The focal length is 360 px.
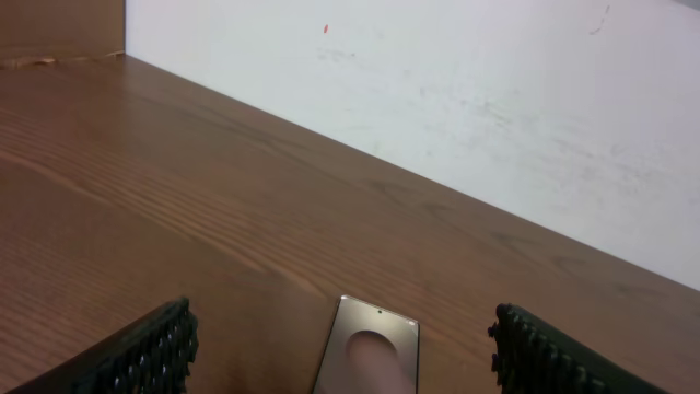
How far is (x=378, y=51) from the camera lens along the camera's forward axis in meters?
0.549

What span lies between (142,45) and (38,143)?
1.135 ft

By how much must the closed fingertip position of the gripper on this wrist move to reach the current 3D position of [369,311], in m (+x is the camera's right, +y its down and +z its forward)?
(0.016, 0.067, 0.219)

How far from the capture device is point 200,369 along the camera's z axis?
23.5 centimetres

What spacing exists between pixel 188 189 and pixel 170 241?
8.4 cm

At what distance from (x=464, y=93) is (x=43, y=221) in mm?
532

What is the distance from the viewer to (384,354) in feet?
0.959

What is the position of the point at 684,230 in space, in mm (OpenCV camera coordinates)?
(542, 53, 575)

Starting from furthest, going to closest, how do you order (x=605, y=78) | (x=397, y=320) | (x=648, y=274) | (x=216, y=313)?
1. (x=648, y=274)
2. (x=605, y=78)
3. (x=397, y=320)
4. (x=216, y=313)

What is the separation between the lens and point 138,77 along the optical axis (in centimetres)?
57.4

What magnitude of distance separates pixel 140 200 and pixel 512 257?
17.94 inches

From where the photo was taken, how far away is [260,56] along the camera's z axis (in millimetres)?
592

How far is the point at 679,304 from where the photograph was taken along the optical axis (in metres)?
0.534

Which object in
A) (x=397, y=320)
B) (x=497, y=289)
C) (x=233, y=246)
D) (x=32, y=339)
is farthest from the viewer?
(x=497, y=289)

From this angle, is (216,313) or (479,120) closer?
(216,313)

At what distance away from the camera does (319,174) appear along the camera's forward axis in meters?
0.505

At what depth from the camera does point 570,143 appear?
55.1 centimetres

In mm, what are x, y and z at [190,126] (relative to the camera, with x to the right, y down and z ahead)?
(-228, -100, 498)

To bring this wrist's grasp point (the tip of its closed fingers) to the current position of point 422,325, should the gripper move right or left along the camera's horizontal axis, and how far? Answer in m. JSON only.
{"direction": "right", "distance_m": 0.067}

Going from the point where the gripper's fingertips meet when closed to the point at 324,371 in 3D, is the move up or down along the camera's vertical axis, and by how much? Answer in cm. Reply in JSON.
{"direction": "down", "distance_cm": 9.5}

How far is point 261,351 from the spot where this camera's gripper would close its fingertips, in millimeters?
194

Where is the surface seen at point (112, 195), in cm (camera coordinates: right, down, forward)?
(-23.0, -0.2, 33.7)

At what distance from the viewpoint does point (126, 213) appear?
12.80 inches

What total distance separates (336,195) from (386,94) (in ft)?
0.684

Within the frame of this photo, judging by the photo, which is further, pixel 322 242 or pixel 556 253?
pixel 556 253

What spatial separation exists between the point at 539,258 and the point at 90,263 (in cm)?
52.9

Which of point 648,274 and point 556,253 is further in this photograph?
point 648,274
